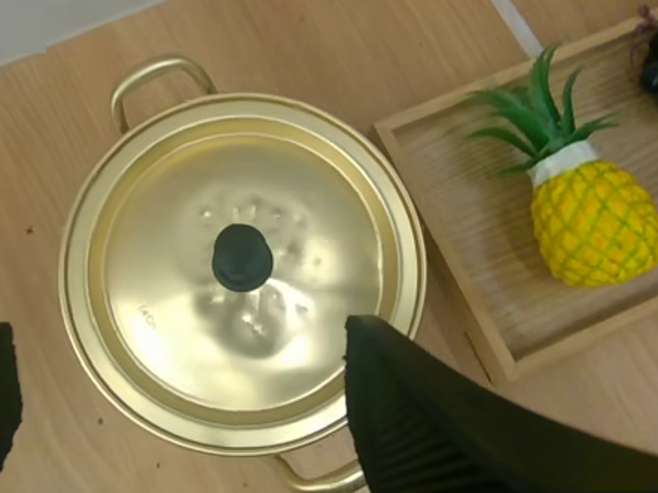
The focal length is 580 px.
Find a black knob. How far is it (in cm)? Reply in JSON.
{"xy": [241, 264], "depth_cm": 24.5}
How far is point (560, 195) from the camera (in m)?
0.29
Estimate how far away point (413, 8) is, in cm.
39.0
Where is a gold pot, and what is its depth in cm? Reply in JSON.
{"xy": [241, 221], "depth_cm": 27.4}
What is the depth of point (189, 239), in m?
0.27
